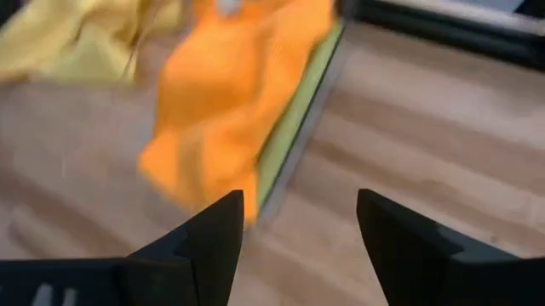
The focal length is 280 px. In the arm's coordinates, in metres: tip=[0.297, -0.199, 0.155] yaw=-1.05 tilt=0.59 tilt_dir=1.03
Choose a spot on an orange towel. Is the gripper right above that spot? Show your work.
Orange towel: at (233, 69)
Spot straight below the gripper: (343, 197)
Offset right in the picture ≈ -0.075 m
Offset up in the picture ≈ 0.103 m
Picture right, in the arm's axes = (cos(yaw), sin(yaw)) = (cos(-1.05), sin(-1.05)) = (0.498, -0.867)
Picture up, in the arm's axes = (-sin(yaw), cos(yaw)) = (0.867, 0.498)
Move = offset right * picture right + offset up * picture up = -0.075 * (0.498, -0.867) + 0.103 * (0.867, 0.498) = (0.052, 0.116) m
Goal = tip + move = (0.297, -0.199) + (0.052, 0.116) = (0.349, -0.083) m
Length of the move = sqrt(0.052^2 + 0.116^2) = 0.127 m
Lined up (within 0.02 m)? 0.127 >= 0.02, so no
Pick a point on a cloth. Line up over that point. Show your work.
Cloth: at (66, 37)
Spot straight below the gripper: (343, 197)
Offset right in the picture ≈ -0.342 m
Offset up in the picture ≈ 0.206 m
Picture right, in the arm's axes = (cos(yaw), sin(yaw)) = (cos(-1.05), sin(-1.05)) = (0.498, -0.867)
Picture up, in the arm's axes = (-sin(yaw), cos(yaw)) = (0.867, 0.498)
Move = offset right * picture right + offset up * picture up = -0.342 * (0.498, -0.867) + 0.206 * (0.867, 0.498) = (0.008, 0.399) m
Goal = tip + move = (0.297, -0.199) + (0.008, 0.399) = (0.305, 0.200) m
Length of the move = sqrt(0.008^2 + 0.399^2) = 0.399 m
Lined up before the move (within 0.02 m)? 0.399 >= 0.02, so no
